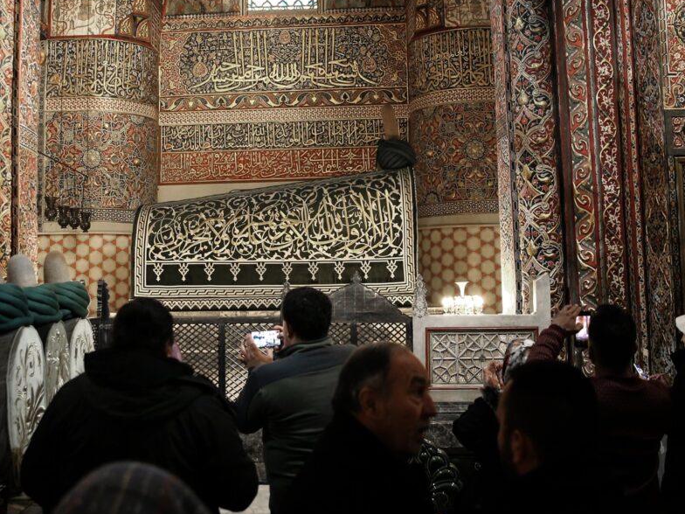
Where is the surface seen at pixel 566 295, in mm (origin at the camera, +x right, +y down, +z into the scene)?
(1659, 282, 5770)

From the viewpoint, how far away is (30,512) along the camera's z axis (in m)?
2.89

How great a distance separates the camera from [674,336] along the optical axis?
5886 millimetres

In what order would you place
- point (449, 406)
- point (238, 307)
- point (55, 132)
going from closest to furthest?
point (449, 406) < point (238, 307) < point (55, 132)

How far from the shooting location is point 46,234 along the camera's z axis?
11.1 m

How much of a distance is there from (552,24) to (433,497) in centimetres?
445

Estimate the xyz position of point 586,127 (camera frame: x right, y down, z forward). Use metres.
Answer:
(1.82, -0.97, 5.80)

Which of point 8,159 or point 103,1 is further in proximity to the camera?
point 103,1

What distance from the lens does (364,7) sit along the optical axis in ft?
40.3

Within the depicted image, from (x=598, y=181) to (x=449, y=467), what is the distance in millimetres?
3738

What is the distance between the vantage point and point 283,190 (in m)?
9.09

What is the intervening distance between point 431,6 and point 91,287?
639cm

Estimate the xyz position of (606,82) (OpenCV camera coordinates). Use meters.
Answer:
(1.98, -1.31, 5.85)

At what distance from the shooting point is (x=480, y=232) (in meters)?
10.8

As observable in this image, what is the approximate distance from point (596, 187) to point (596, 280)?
2.26 feet

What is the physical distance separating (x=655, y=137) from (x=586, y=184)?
3.03 ft

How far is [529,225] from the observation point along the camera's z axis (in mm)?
5851

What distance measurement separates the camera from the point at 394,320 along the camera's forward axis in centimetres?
608

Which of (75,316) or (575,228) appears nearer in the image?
(75,316)

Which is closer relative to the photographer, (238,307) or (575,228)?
(575,228)

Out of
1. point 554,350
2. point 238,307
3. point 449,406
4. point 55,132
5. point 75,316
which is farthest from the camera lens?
point 55,132

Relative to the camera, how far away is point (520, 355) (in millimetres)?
2573

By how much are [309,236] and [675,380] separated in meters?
5.73
